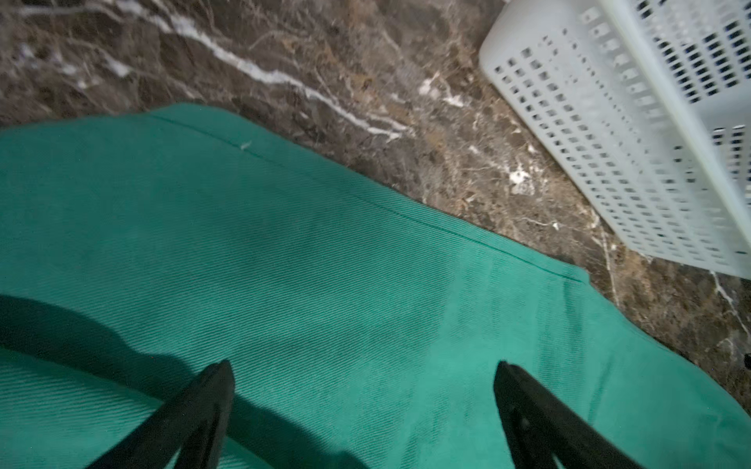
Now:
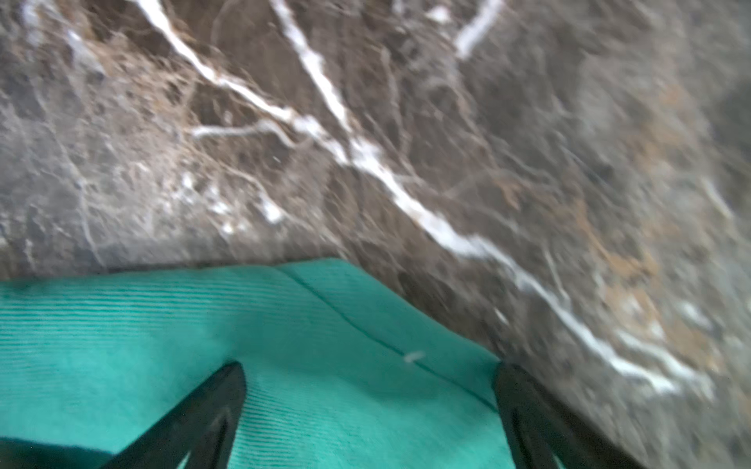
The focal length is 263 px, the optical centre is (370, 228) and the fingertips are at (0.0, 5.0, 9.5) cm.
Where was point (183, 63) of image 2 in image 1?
out of view
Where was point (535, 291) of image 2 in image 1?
[318, 98]
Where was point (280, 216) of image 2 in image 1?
[128, 71]
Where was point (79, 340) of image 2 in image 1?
out of view
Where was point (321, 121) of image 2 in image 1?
[142, 3]
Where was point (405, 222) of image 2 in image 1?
[227, 67]
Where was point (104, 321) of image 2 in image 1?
out of view
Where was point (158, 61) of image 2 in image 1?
out of view
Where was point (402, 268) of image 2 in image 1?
[234, 96]
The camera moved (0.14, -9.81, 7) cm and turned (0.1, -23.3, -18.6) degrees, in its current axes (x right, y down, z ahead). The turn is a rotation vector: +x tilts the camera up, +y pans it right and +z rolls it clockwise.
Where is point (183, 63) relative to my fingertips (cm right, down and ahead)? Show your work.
In image 1: out of view, so can't triangulate
Depth by eye ≈ 9.9 cm
Right of the camera ≈ -7.1 cm
Down from the camera ≈ -5.9 cm
From the fingertips = (right, down, depth) − fingertips = (-7.1, -5.9, 9.9) − (0.0, 5.0, 9.5) = (-7.1, -10.9, 0.4) cm
Between the fingers? no
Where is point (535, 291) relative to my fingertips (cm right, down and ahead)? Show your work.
In image 1: (318, 98)
Lens distortion: small, but non-square pixels can throw off triangulation
Depth by eye ≈ 9.9 cm
Right of the camera ≈ 6.2 cm
Down from the camera ≈ 2.2 cm
From the fingertips = (right, down, depth) − fingertips = (6.2, 2.2, 9.9) − (0.0, 5.0, 9.5) = (6.2, -2.8, 0.4) cm
Between the fingers? no
